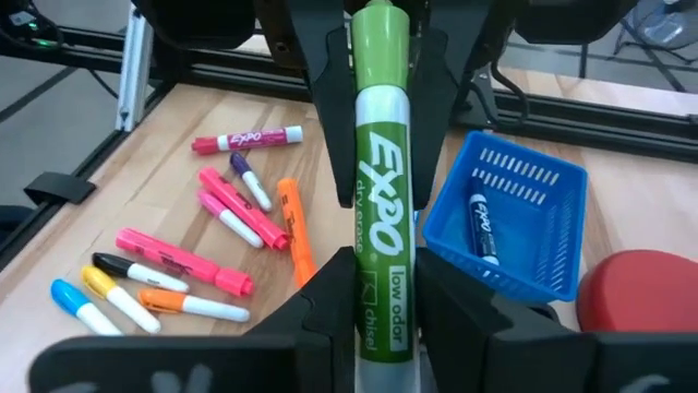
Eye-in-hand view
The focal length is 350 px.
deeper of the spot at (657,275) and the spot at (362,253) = the spot at (657,275)
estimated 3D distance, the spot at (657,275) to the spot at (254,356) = 15 in
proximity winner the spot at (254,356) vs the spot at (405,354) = the spot at (254,356)
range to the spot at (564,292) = 10 in
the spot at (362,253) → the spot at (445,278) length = 1 in
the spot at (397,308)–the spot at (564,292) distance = 8 in
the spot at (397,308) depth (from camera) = 4 in
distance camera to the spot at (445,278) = 3 in
